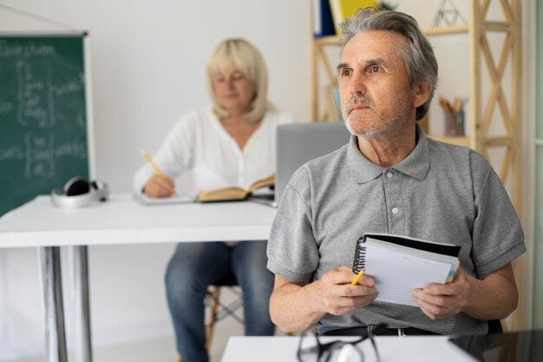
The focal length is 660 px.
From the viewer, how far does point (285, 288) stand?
4.26 ft

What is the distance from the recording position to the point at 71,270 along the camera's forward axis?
2.17 meters

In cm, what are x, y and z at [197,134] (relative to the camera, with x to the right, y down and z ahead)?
(-30, -19, 264)

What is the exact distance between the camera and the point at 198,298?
2.26 meters

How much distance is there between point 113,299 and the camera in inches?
129

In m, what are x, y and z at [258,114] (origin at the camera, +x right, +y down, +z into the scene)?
(-0.05, -0.27, 2.66)

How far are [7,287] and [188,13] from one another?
157 centimetres

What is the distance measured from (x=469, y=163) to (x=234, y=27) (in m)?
2.15

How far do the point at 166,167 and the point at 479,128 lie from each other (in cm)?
120

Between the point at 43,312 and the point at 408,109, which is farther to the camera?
the point at 43,312

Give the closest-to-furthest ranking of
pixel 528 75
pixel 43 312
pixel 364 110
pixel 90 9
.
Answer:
pixel 364 110 < pixel 43 312 < pixel 528 75 < pixel 90 9

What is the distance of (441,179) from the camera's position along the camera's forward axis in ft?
4.33

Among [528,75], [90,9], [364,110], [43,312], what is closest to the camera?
[364,110]

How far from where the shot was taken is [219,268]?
2316 millimetres

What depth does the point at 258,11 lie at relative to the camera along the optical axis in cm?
328

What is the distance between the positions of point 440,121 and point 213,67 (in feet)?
3.83

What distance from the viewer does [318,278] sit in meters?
1.34

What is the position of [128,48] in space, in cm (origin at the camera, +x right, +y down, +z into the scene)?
(-68, -63, 317)

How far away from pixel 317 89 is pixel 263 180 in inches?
48.5

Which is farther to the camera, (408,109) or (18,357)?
(18,357)

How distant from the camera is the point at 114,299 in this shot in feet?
10.8

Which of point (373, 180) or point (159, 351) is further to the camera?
point (159, 351)

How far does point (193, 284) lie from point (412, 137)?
1114mm
